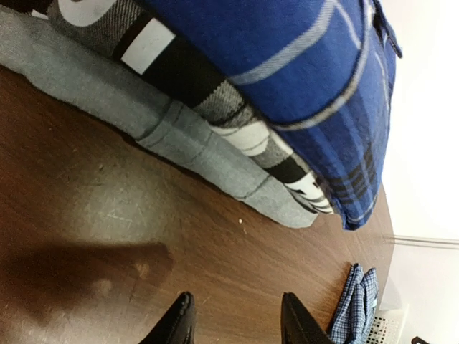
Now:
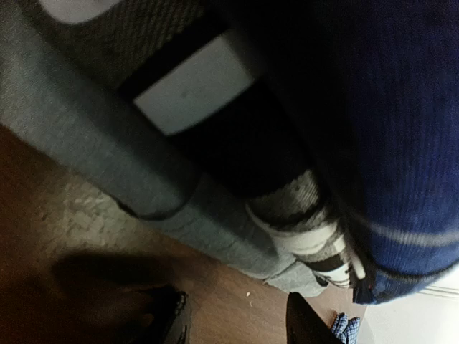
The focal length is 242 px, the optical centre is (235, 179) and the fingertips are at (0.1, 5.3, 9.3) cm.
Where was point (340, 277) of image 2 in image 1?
[313, 193]
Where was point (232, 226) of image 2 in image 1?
[198, 136]
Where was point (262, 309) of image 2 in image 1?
[258, 239]
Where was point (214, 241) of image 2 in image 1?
[187, 150]
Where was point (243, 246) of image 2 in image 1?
[211, 155]
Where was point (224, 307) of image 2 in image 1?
[218, 230]
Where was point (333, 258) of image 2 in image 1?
[288, 161]
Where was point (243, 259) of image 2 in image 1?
[215, 170]
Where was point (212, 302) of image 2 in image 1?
[206, 223]
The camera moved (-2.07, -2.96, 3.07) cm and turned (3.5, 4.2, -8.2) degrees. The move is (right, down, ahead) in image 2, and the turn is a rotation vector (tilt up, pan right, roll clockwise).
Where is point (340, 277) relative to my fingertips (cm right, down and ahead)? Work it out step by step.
In image 1: (313, 193)
Lens distortion: too large to triangulate
Estimated depth: about 10.9 cm
Right of the camera: about 5.4 cm
Down from the camera: about 5.0 cm
From the fingertips = (right, down, depth) - fingertips = (5.4, 5.0, 10.9) - (0.1, 5.3, 9.3) = (5.3, -0.3, 1.6) cm
Between the fingers? no
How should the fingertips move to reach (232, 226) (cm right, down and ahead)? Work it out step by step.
In image 1: (198, 136)
Lens distortion: small
Without the rotation = (198, 136) rotated by (-3.5, -4.2, 8.2) degrees = (186, 144)
Parallax in y = 144 - 226 = -82 px
Pixels from centre = 144 - 179 = -35 px
Depth = (focal length * move down - pixels from centre * move ahead) / parallax = (242 * (-2.96) - (-35) * 3.07) / (-82) = (-716.32 - (-107.45)) / (-82) = -608.87 / (-82) = 7.4 cm
Right of the camera = (x - centre x) * depth / focal length = (232 - 235) * 7.4 / 242 = -0.1 cm
Down from the camera = (y - centre y) * depth / focal length = (226 - 179) * 7.4 / 242 = 1.4 cm
From the fingertips = (right, down, depth) - fingertips = (-0.1, 1.4, 7.4) - (0.1, 5.3, 9.3) = (-0.2, -3.9, -1.9) cm
Between the fingers? no
